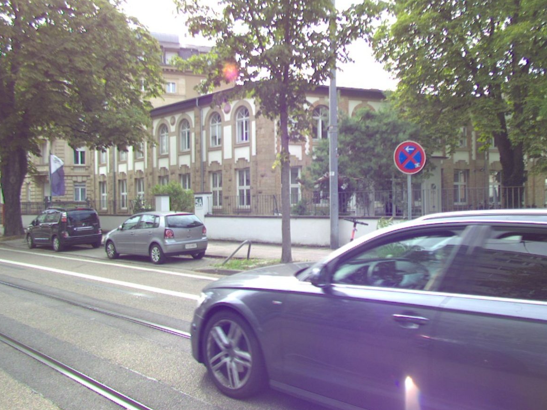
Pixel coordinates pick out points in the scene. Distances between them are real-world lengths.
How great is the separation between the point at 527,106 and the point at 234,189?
1559cm

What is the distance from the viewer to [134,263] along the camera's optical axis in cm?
1389

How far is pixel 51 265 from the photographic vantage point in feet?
43.2

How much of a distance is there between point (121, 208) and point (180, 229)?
985 inches

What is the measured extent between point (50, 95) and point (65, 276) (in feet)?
46.4

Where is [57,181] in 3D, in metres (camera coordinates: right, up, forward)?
(-15.11, 1.59, 32.73)

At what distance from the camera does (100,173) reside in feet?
126

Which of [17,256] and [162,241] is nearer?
[162,241]

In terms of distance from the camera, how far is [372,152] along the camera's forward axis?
19989 mm

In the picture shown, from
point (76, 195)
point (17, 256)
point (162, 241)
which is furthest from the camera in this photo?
point (76, 195)

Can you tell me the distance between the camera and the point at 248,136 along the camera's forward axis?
27.0 meters

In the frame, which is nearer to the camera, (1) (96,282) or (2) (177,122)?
(1) (96,282)

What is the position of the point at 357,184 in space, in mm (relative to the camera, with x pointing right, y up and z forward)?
(3482, 827, 19279)

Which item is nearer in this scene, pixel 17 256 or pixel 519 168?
pixel 17 256

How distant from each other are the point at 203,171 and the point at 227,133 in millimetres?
3107

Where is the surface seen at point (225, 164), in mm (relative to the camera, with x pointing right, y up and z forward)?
(-2837, 2365, 27569)

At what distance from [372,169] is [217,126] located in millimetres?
11995

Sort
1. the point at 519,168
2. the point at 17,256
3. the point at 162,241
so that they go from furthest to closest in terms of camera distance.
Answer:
1. the point at 519,168
2. the point at 17,256
3. the point at 162,241

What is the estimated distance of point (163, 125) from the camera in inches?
1269

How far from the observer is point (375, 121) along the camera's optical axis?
20.5 m

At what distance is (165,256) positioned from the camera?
13.0 metres

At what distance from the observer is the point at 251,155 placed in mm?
26125

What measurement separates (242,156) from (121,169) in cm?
1353
